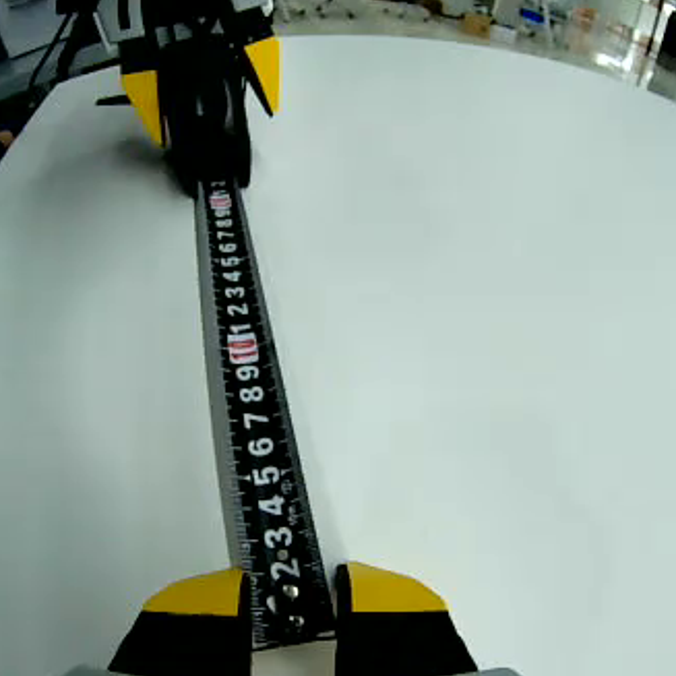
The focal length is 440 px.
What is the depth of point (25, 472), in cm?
14.4
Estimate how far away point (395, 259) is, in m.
0.20
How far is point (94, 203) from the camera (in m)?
0.24
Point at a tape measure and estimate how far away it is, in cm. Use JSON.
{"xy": [271, 524], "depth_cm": 12.4}
